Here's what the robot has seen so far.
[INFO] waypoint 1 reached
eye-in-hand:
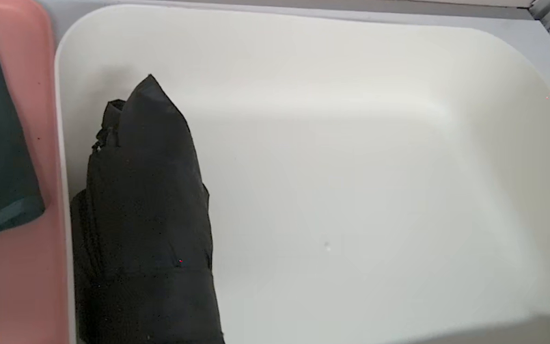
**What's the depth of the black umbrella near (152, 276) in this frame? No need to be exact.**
206 millimetres.

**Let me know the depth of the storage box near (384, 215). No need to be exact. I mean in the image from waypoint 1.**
369 millimetres.

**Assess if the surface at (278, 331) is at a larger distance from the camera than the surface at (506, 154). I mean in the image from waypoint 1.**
No.

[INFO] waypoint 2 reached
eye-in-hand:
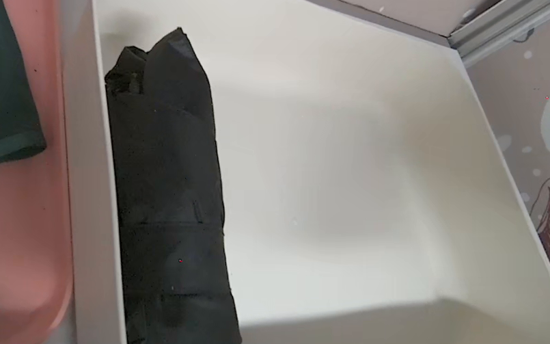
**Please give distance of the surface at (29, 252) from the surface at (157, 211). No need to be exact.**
74 millimetres.

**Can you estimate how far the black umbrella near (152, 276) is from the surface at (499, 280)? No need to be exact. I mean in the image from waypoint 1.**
284 millimetres.

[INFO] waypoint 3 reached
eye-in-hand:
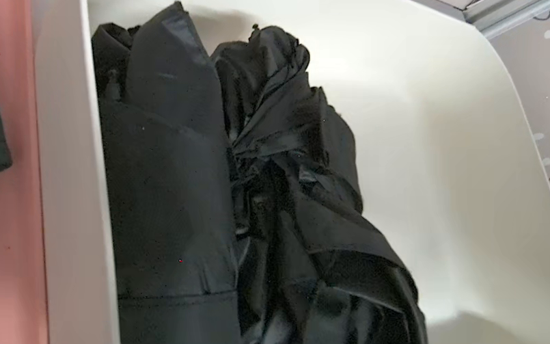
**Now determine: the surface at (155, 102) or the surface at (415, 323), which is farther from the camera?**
The surface at (415, 323).

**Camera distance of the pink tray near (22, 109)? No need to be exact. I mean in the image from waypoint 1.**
279 millimetres.

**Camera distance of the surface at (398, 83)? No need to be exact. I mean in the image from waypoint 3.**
417 millimetres.

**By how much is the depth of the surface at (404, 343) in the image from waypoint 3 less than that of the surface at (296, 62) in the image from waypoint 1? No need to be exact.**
163 millimetres.

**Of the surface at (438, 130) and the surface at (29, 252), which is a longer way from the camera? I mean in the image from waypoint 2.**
The surface at (438, 130).

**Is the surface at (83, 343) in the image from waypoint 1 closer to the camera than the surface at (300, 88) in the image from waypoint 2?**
Yes.

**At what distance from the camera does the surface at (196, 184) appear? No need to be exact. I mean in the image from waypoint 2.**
225 millimetres.

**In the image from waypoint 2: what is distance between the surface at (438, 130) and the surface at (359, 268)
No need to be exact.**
159 millimetres.

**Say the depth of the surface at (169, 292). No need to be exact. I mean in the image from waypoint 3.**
147 millimetres.

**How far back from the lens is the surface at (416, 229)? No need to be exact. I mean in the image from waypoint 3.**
393 millimetres.

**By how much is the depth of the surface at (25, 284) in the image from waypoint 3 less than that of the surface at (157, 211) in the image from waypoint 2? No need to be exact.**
39 millimetres.

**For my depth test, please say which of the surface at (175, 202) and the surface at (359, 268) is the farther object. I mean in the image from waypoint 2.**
The surface at (359, 268).

